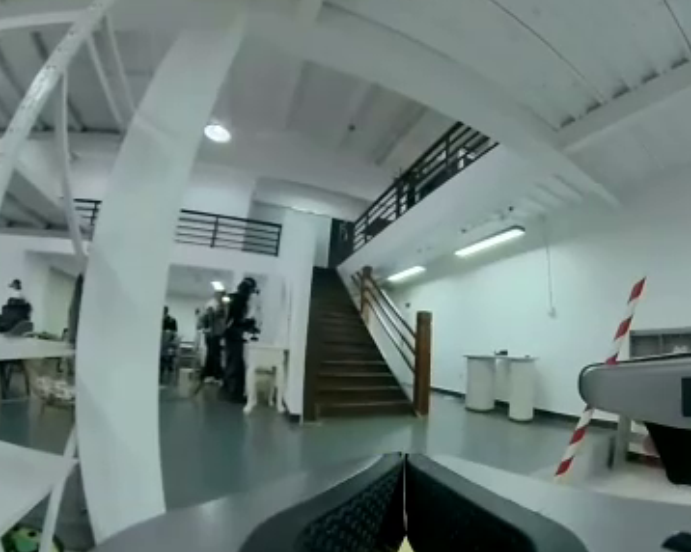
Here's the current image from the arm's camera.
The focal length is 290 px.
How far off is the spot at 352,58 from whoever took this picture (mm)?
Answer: approximately 1469 mm
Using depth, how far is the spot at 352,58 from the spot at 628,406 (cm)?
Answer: approximately 188.7 cm
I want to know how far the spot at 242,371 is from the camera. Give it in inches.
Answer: approximately 148.9 in
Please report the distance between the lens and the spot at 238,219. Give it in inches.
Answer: approximately 260.2 in
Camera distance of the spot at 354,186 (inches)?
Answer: approximately 273.6 in
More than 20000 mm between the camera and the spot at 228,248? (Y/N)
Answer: N
